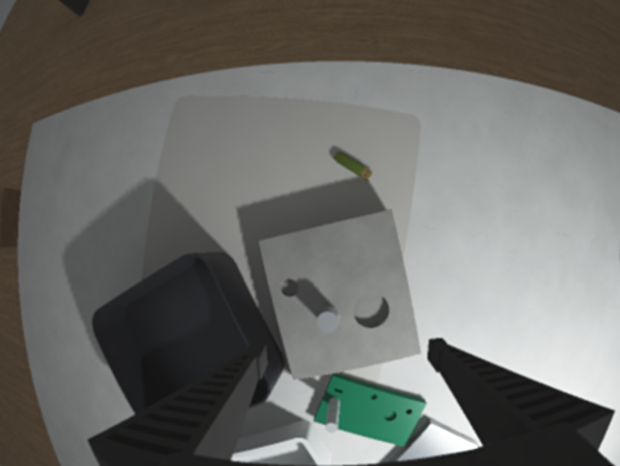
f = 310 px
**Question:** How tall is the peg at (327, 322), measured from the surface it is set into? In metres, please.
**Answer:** 0.03 meters

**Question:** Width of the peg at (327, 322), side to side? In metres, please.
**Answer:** 0.02 meters

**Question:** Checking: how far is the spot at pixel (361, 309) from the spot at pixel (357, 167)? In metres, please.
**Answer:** 0.17 meters

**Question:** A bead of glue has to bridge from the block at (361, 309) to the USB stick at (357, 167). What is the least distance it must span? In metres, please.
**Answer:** 0.04 meters

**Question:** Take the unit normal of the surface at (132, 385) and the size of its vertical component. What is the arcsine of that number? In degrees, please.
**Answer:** 0°

